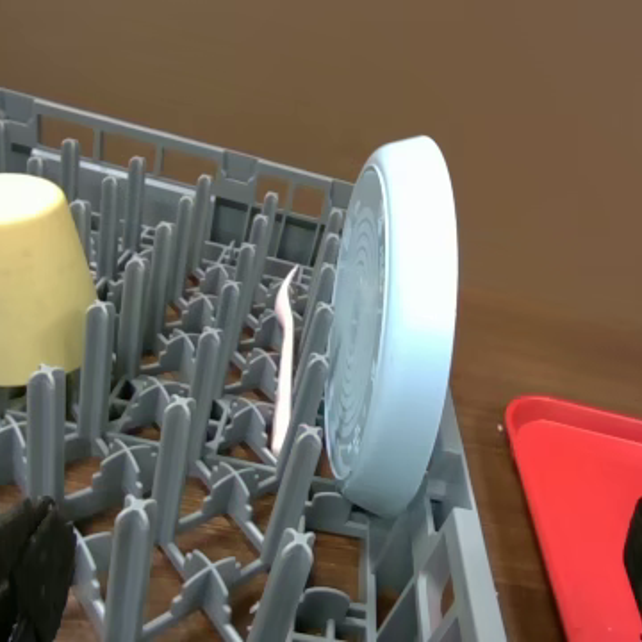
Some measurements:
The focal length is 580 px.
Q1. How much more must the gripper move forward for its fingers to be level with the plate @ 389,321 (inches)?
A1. 4.6

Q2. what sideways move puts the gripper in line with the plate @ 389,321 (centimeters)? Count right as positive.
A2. 1.5

